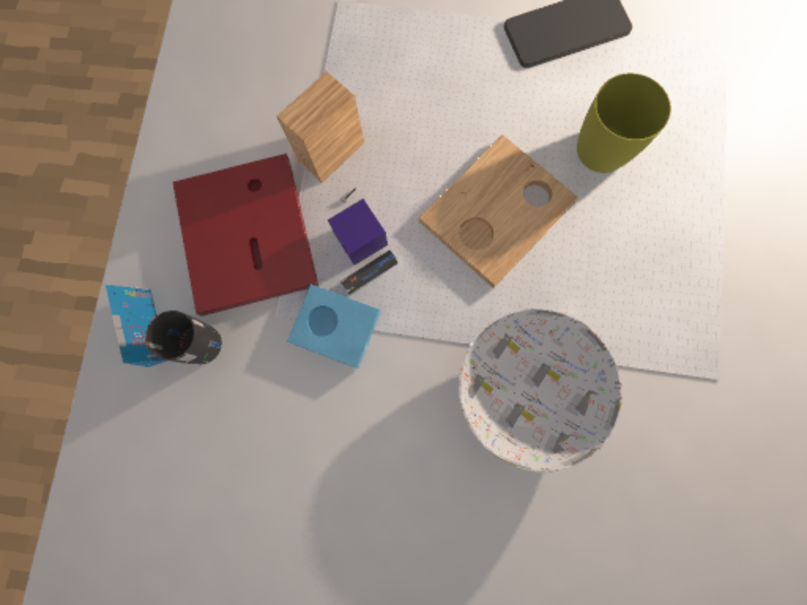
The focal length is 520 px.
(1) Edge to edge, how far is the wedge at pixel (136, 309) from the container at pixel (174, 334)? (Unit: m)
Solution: 0.02 m
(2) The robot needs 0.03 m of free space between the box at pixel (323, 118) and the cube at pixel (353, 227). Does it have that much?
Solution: yes
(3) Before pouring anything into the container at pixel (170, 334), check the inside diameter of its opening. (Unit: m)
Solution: 0.05 m
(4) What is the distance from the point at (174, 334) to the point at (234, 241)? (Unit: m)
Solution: 0.12 m
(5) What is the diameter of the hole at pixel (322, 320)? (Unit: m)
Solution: 0.03 m
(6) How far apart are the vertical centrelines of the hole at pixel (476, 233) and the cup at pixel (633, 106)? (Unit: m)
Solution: 0.18 m
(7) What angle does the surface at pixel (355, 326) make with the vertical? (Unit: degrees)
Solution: 90°
